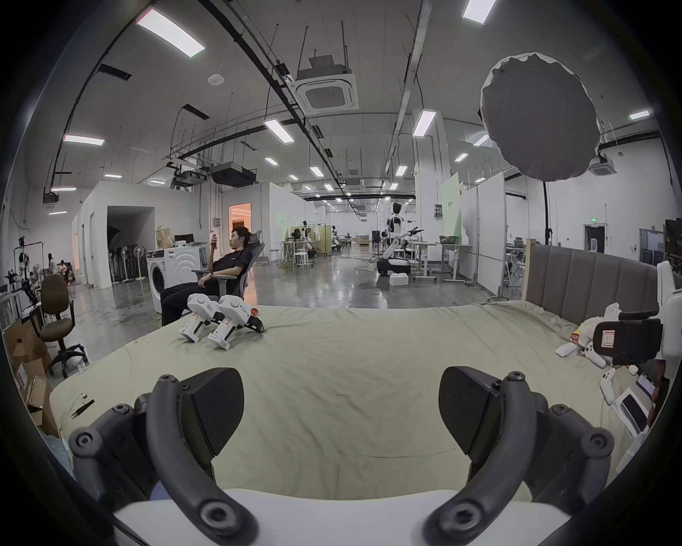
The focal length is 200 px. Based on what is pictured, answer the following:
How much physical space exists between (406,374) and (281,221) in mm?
7194

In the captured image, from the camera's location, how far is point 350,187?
7361 millimetres

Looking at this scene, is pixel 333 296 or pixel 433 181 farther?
pixel 433 181

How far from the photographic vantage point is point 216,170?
17.364ft

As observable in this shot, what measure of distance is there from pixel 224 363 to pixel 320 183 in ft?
25.538

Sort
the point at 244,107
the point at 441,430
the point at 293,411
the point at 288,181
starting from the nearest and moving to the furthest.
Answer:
the point at 441,430, the point at 293,411, the point at 244,107, the point at 288,181

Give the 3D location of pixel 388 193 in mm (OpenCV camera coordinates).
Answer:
(1757, -3016, 7050)

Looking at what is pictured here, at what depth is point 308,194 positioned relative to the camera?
7.406 meters

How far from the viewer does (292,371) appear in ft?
1.698

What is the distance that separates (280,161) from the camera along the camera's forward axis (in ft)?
22.093

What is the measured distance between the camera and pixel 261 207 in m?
6.569

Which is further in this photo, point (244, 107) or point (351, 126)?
point (351, 126)

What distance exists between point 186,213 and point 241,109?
4.204 meters

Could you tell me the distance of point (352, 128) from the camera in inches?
222.91

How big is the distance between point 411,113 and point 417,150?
1.299 metres

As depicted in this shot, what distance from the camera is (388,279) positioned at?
3.894m

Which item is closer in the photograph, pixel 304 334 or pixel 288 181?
pixel 304 334

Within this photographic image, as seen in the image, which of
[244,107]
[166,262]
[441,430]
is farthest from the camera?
[244,107]

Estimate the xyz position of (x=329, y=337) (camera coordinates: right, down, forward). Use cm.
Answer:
(-4.5, 24.0, 72.8)

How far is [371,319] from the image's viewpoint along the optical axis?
2.924ft

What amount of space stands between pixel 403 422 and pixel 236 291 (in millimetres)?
1644

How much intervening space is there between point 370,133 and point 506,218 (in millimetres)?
5601

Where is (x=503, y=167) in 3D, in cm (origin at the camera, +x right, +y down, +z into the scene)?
(625.1, -411.6, 540.1)
